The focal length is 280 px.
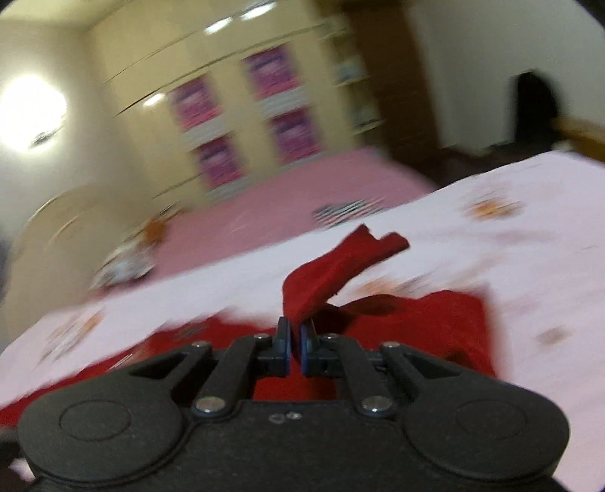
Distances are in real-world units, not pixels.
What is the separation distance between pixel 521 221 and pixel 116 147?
281.9 centimetres

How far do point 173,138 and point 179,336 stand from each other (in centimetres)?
248.9

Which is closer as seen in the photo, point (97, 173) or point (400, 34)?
point (97, 173)

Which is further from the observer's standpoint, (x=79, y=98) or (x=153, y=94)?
(x=153, y=94)

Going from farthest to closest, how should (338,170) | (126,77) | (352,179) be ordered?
(126,77) > (338,170) > (352,179)

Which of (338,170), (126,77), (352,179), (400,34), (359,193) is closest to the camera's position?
(359,193)

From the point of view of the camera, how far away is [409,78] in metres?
2.485

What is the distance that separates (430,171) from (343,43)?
164.2 cm

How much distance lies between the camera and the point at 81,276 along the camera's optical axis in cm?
137.8

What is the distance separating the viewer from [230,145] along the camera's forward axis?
242.6 centimetres

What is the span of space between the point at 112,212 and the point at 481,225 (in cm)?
228.9

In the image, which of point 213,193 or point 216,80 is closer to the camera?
point 216,80

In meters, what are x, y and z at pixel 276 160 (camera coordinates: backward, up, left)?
(-2.521, 0.892, 0.162)

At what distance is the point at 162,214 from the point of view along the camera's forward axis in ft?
8.252

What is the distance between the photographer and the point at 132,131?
87.99 inches

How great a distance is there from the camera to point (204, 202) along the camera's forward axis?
2680mm

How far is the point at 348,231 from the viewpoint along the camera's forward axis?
0.505m

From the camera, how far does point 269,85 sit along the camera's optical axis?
7.090 feet

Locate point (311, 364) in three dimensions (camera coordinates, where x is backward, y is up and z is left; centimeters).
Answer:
(-9.5, -3.9, -0.6)

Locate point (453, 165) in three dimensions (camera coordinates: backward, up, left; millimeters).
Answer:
(-2522, 959, -1694)

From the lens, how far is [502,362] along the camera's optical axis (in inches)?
7.82

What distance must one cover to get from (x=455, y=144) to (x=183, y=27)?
3.266 m

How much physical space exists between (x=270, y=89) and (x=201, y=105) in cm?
64.2
